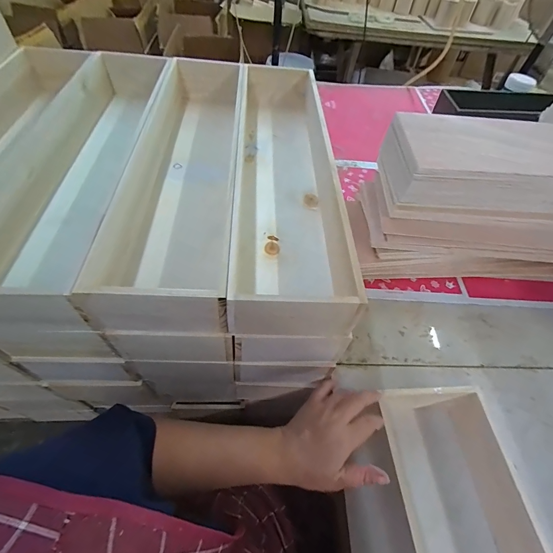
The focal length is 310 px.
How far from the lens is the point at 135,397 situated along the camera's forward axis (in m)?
0.489

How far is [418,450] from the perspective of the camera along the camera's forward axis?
427 mm

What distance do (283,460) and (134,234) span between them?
1.064 feet

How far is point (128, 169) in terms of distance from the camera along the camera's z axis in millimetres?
404

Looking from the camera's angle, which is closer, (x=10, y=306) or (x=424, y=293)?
(x=10, y=306)

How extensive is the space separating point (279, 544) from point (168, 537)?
0.990 feet

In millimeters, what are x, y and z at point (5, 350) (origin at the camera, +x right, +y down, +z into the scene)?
(-326, 89, 375)

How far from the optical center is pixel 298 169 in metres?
0.552

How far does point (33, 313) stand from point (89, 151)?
13.06 inches

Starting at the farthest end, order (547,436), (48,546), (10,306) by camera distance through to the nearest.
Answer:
1. (547,436)
2. (10,306)
3. (48,546)

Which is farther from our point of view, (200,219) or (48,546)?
(200,219)

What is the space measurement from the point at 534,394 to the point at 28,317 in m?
0.683

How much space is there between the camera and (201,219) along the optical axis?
1.553 ft

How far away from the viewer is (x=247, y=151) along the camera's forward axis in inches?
22.23

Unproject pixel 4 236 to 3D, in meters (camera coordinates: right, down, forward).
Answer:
(-0.328, -0.048, 0.375)

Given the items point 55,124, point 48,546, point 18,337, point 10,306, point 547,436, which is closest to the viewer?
point 48,546

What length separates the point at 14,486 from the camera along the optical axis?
0.470 feet

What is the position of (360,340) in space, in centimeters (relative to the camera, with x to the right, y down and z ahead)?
(13.8, 10.6, 51.1)

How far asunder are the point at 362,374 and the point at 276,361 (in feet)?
0.494

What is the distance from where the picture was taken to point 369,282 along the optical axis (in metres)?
0.577

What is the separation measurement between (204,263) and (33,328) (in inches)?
7.93

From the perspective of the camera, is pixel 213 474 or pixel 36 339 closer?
pixel 213 474

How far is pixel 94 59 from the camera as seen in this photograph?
567 millimetres
